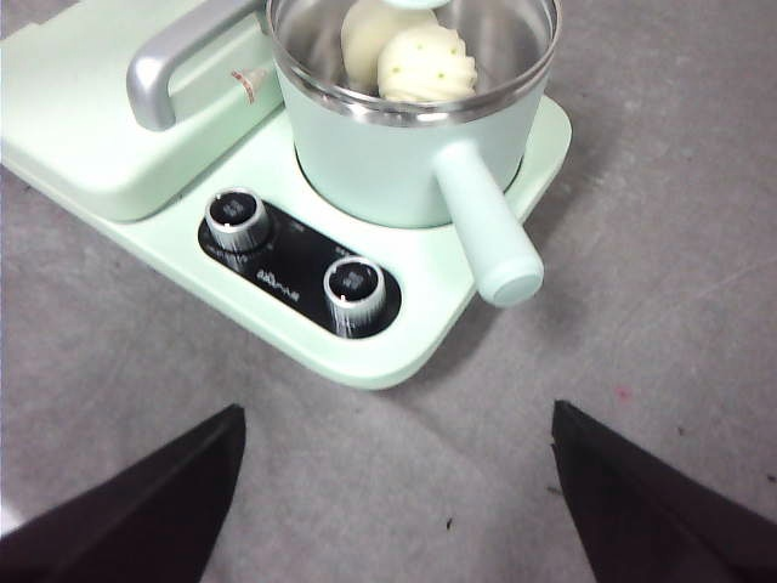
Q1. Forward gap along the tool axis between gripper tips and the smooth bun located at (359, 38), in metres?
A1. 0.256 m

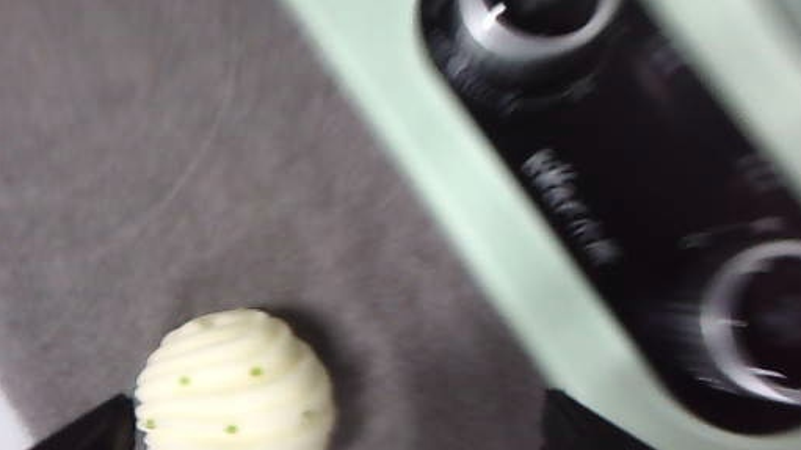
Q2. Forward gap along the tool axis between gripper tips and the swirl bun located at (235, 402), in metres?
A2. 0.058 m

